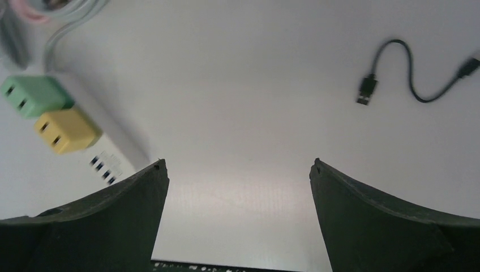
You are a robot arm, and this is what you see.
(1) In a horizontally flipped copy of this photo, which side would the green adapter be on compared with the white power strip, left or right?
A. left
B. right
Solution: B
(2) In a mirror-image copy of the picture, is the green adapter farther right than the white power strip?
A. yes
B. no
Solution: A
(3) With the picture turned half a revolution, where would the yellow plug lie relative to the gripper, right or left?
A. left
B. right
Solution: B
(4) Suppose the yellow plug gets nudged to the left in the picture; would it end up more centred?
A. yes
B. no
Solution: B
